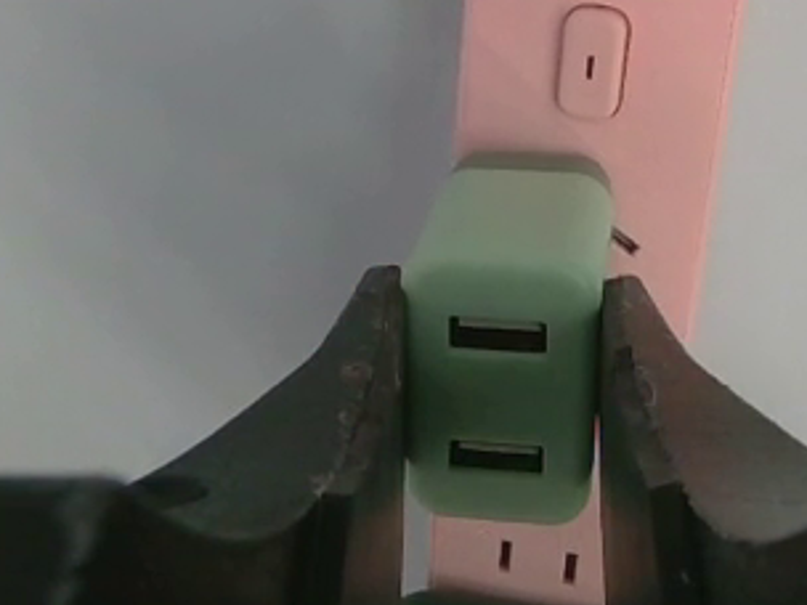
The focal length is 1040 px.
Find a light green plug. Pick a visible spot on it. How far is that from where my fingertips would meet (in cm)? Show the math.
Where the fingertips would meet: at (511, 304), depth ~ 14.9 cm
Light green plug: at (505, 271), depth ~ 12.7 cm
Forward = object depth - fingertip depth = 12.7 - 14.9 = -2.2 cm
Right of the fingertips ~ 0.0 cm
Down from the fingertips ~ -0.7 cm
Distance = sqrt(forward**2 + right**2 + down**2) = sqrt((-2.2)**2 + 0.0**2 + (-0.7)**2) = 2.3 cm
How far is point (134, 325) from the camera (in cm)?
22.0
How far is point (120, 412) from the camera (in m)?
0.23
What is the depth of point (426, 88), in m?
0.19
